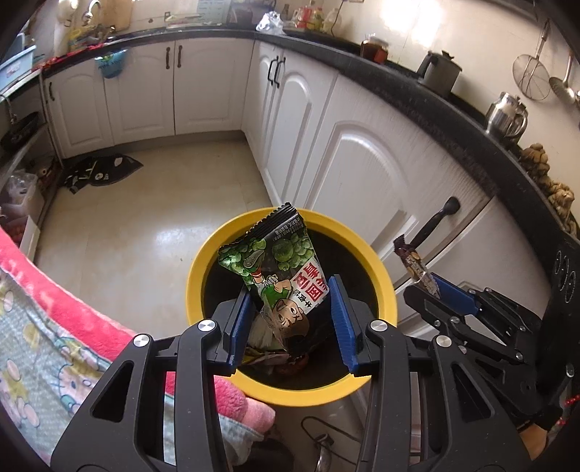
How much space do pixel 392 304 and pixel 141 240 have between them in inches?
36.49

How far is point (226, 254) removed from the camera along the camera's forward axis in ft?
0.363

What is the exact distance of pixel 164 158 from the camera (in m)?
1.130

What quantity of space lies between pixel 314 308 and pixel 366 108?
1.228 feet

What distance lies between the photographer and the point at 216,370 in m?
0.065

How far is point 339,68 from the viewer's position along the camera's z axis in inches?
14.01

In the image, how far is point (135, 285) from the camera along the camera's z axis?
67.3 cm

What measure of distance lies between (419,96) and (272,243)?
266 mm

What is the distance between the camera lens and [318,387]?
0.662 ft

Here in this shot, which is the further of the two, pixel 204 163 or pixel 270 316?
pixel 204 163

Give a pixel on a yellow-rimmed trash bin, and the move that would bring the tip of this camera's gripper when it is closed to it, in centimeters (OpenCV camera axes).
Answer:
(196, 276), offset (-10.9, 1.8, 11.1)

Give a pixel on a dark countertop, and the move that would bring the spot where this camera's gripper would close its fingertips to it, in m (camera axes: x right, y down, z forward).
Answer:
(435, 98), offset (0.176, -0.195, 0.061)

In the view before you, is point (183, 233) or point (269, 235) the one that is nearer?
point (269, 235)

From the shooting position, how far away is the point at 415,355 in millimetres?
63

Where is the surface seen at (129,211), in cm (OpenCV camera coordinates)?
(-75.7, -9.2, 86.0)

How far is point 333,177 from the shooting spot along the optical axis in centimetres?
48.9

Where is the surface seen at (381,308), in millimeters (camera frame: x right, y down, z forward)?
(127, 106, 276)

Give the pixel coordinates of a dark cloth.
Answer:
(98, 171)

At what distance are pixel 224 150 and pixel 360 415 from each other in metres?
1.444

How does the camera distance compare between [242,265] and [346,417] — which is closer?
[242,265]

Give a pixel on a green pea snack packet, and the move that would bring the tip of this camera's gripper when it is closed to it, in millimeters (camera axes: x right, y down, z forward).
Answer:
[276, 269], offset (-7, -15, -16)
